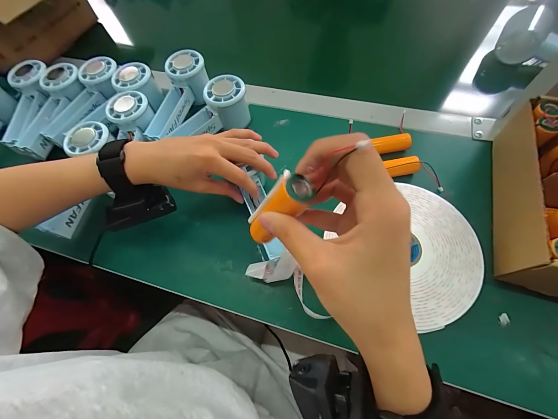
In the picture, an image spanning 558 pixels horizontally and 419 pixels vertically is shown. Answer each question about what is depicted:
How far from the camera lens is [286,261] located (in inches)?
10.64

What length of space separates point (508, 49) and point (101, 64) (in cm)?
61.8

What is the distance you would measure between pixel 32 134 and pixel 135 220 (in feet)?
0.763

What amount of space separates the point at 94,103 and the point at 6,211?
0.715ft

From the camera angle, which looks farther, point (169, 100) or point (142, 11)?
point (142, 11)

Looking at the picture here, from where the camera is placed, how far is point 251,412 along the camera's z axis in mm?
253

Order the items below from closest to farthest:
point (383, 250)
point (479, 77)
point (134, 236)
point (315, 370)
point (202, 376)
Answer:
point (383, 250) < point (315, 370) < point (202, 376) < point (134, 236) < point (479, 77)

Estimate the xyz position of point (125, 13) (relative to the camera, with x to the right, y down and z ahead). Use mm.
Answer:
(-476, -610, 800)

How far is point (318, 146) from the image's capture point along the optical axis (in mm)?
140

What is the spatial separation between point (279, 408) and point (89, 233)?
340 millimetres

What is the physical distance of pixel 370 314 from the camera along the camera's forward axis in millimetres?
132

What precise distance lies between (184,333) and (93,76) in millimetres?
414

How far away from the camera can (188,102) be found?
1.285ft

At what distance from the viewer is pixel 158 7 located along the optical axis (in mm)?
738

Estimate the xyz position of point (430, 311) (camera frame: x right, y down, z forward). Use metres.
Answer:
(0.147, 0.099, 0.250)

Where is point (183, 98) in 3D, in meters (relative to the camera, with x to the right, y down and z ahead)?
(-0.140, -0.164, 0.379)

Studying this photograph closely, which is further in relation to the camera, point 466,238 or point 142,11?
point 142,11

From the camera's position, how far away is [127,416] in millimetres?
172

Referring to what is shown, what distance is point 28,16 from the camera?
0.448 meters

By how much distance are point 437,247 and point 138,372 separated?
1.000 feet

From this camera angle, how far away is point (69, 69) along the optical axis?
391mm

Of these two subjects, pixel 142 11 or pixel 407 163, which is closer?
pixel 407 163

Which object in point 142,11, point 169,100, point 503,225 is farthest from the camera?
point 142,11
